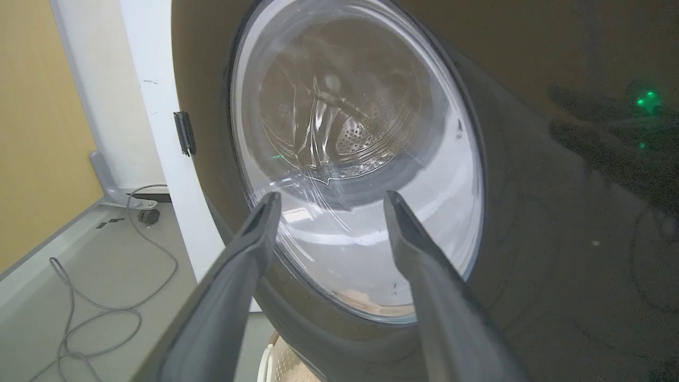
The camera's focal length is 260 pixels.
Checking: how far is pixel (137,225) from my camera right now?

Approximately 92.1 cm.

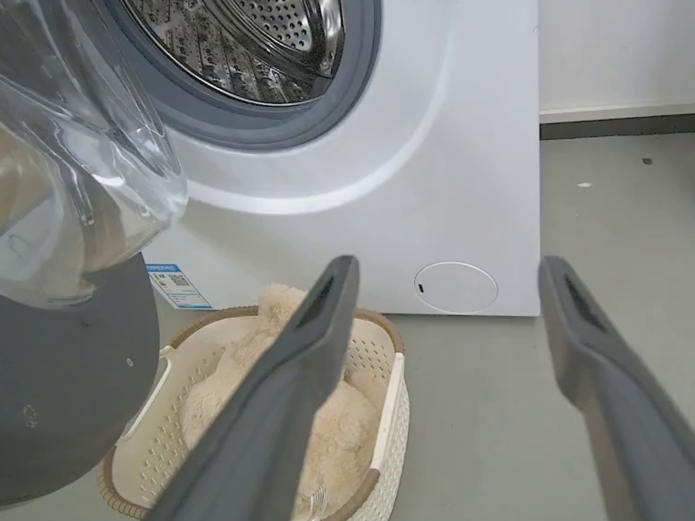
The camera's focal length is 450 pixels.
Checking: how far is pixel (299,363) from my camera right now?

Approximately 8.3 cm.

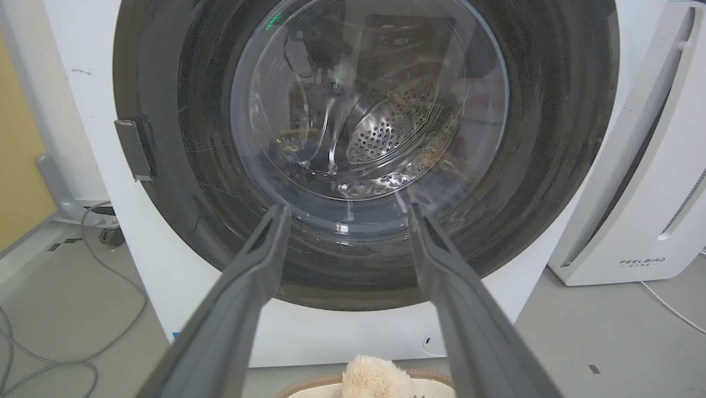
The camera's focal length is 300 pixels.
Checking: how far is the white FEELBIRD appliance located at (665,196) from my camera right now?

Approximately 61.1 cm.

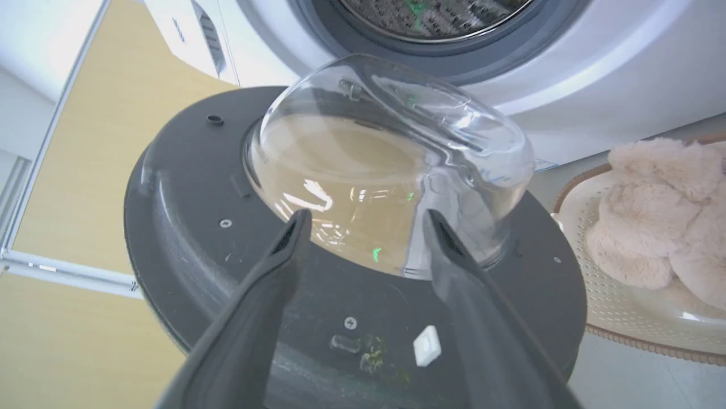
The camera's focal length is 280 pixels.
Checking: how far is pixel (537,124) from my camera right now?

Approximately 47.8 cm.

